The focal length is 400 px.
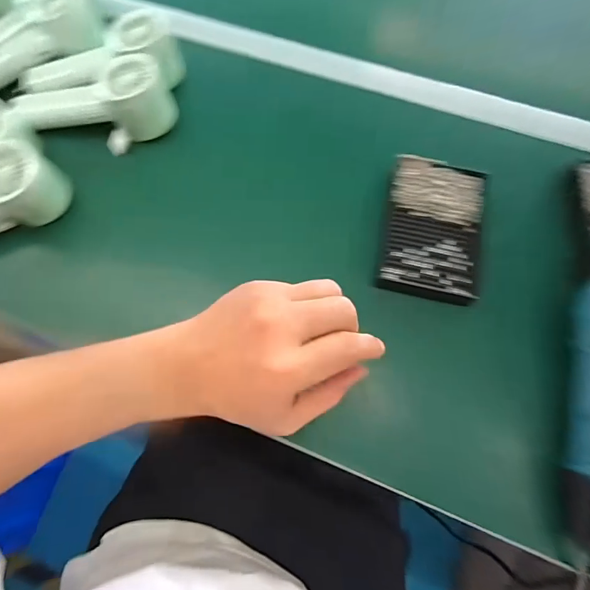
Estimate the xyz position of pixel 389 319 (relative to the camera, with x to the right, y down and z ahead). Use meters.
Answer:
(0.116, 0.031, 0.524)

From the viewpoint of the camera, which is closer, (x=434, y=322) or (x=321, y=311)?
(x=321, y=311)

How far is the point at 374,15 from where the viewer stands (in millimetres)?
1052

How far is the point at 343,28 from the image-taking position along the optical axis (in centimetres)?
108.4

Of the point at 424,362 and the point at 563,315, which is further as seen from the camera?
the point at 424,362

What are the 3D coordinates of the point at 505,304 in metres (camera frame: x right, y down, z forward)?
(0.202, 0.008, 0.414)

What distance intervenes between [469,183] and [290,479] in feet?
1.379

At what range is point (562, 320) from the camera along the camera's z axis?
37.6 centimetres

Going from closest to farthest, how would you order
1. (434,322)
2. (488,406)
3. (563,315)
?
(563,315), (488,406), (434,322)

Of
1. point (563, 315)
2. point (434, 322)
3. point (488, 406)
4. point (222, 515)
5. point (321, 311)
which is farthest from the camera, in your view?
point (222, 515)

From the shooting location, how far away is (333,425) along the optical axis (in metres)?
0.549

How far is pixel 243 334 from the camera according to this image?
0.237m

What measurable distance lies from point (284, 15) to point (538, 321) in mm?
1095

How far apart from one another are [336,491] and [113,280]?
0.400m

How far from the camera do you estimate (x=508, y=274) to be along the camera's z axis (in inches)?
16.17

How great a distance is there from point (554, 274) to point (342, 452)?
0.320m

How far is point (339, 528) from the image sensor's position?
513mm

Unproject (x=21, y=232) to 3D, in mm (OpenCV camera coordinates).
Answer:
(-309, -71, 412)

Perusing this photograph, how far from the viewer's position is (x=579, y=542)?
1.098ft

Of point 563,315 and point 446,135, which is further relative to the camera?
point 446,135

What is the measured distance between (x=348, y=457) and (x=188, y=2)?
121.8 cm

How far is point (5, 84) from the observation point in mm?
428

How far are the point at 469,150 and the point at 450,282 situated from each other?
0.583 feet
